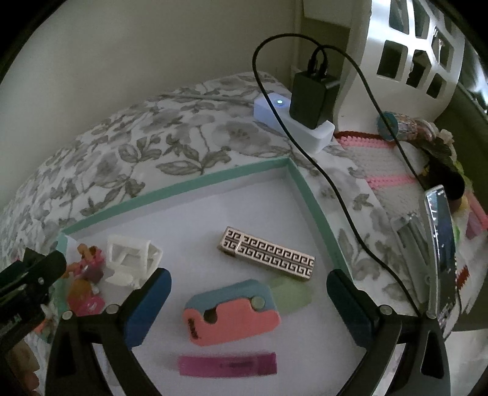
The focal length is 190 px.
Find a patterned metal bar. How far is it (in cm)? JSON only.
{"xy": [238, 244], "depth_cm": 15.4}
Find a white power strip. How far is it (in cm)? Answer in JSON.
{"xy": [312, 140], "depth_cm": 21.1}
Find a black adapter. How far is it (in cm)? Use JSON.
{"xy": [314, 95], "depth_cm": 16.5}
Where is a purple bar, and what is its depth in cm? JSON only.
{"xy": [263, 363], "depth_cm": 11.2}
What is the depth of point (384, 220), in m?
0.179
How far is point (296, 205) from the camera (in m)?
0.187
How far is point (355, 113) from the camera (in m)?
0.235
